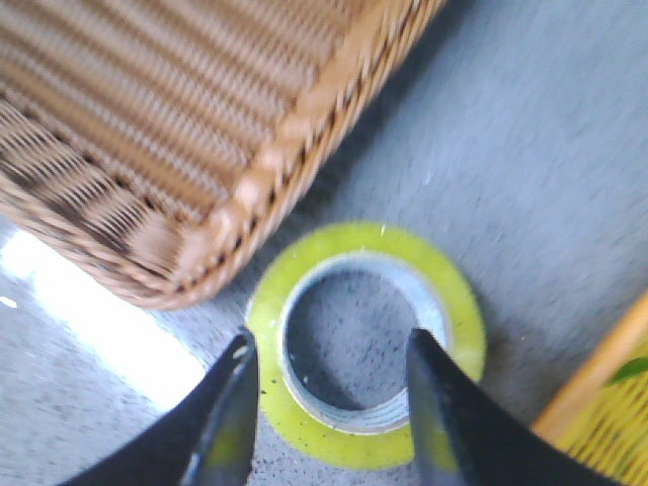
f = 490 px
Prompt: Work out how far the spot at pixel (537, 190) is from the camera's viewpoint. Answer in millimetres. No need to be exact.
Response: 297 millimeters.

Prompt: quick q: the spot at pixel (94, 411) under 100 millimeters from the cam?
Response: No.

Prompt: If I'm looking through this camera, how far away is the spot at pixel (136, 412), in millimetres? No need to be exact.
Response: 265 millimeters.

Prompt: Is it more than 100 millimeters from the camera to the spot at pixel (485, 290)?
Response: Yes.

